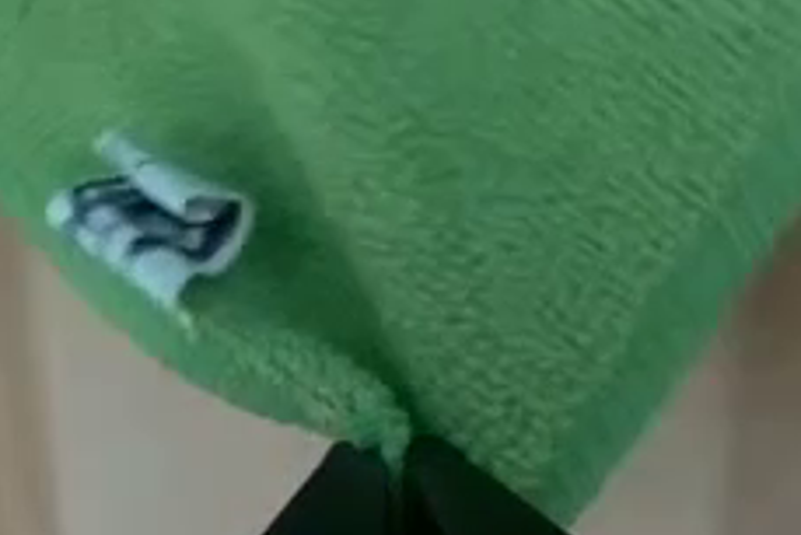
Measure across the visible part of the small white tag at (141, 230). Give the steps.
True size: about 1.4 cm
Endpoints: (115, 267), (185, 171)
Apparent size = sqrt((185 - 115)^2 + (267 - 171)^2) = 119 px
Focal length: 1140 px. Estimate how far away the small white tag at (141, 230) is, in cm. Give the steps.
Distance from the camera = focal length * true size / apparent size = 1140 * 1.4 / 119 = 13.4 cm
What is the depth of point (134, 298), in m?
0.138
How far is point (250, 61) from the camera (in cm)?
12.4
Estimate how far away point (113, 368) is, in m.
0.149
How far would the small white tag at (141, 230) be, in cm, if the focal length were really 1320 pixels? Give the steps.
Distance from the camera = focal length * true size / apparent size = 1320 * 1.4 / 119 = 15.5 cm
